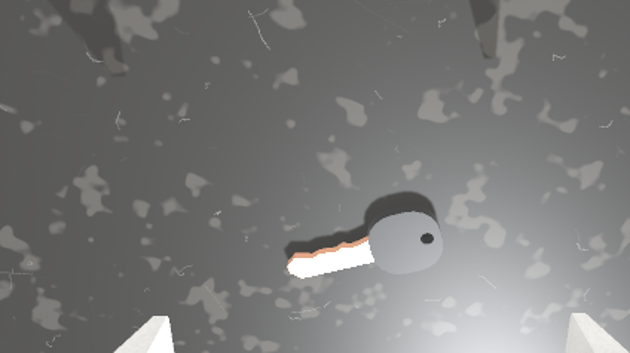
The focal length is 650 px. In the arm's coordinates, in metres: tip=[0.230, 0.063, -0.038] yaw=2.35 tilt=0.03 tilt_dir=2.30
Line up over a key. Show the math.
Key: pixel (381, 245)
Spot straight below the gripper: (365, 229)
Offset right in the picture: about 0.004 m
Offset up in the picture: about -0.004 m
Picture right, in the arm's axes = (cos(yaw), sin(yaw)) = (cos(2.35), sin(2.35)) = (-0.703, 0.711)
Picture up, in the arm's axes = (-sin(yaw), cos(yaw)) = (-0.711, -0.703)
Move = offset right * picture right + offset up * picture up = 0.004 * (-0.703, 0.711) + (-0.004) * (-0.711, -0.703) = (0.000, 0.006) m
Goal = tip + move = (0.230, 0.063) + (0.000, 0.006) = (0.230, 0.069) m
Distance to move = sqrt(0.000^2 + 0.006^2) = 0.006 m
Lined up to begin with (within 0.02 m)? 0.006 < 0.02, so yes
